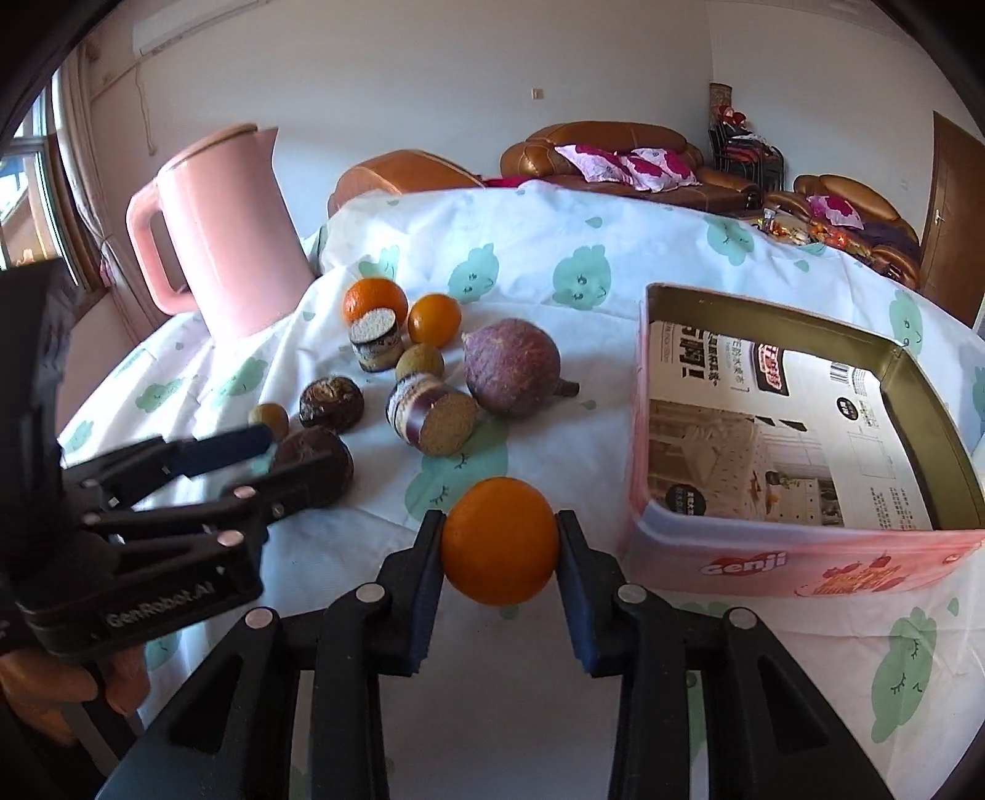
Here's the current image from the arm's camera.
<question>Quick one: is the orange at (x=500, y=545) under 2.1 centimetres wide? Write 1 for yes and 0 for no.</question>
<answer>0</answer>
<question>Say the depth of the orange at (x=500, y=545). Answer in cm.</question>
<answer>Somewhere near 9.9 centimetres.</answer>
